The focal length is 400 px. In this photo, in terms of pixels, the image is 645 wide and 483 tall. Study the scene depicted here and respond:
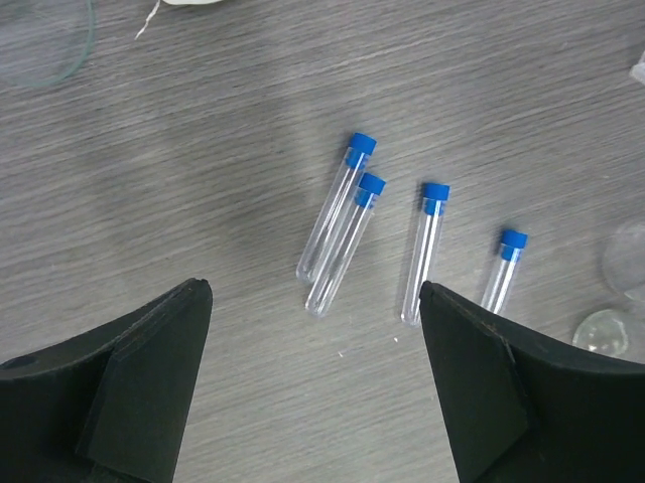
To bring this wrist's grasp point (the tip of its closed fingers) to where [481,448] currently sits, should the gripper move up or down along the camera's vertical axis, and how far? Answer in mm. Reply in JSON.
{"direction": "down", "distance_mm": 32}

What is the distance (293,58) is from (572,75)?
157 millimetres

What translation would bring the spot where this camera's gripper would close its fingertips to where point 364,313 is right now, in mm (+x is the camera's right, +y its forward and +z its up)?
(27, 83, -23)

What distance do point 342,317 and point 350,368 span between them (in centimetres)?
3.4

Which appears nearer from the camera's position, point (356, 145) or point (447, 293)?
point (447, 293)

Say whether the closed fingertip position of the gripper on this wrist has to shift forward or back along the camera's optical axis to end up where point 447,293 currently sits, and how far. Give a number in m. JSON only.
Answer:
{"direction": "back", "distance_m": 0.020}

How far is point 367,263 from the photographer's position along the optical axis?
0.226 metres

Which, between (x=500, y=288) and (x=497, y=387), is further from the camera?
(x=500, y=288)

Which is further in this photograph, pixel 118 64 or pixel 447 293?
pixel 118 64

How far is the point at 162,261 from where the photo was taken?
8.23 inches

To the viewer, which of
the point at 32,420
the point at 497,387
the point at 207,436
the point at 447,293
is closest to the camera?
the point at 32,420

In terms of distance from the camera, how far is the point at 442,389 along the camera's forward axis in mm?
126

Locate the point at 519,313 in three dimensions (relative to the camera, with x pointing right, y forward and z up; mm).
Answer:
(124, 248, -44)

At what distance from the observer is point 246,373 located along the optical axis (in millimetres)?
230

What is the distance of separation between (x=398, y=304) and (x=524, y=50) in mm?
157

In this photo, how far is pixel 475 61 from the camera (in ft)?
0.692

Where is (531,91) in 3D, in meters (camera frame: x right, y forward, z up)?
(0.116, 0.219, 0.085)

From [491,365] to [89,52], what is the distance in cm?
21.1

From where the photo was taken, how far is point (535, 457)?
0.243 ft

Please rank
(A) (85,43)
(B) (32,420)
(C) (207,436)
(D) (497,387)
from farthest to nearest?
1. (C) (207,436)
2. (A) (85,43)
3. (D) (497,387)
4. (B) (32,420)

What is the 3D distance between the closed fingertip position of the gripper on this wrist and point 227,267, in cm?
8.2

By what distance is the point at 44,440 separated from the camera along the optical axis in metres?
0.061

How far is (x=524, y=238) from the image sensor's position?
0.742 feet

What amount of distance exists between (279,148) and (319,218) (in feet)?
0.141

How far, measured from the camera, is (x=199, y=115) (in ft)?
0.645

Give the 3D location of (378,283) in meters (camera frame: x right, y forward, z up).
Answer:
(0.032, 0.230, -0.023)

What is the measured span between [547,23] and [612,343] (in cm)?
20.4
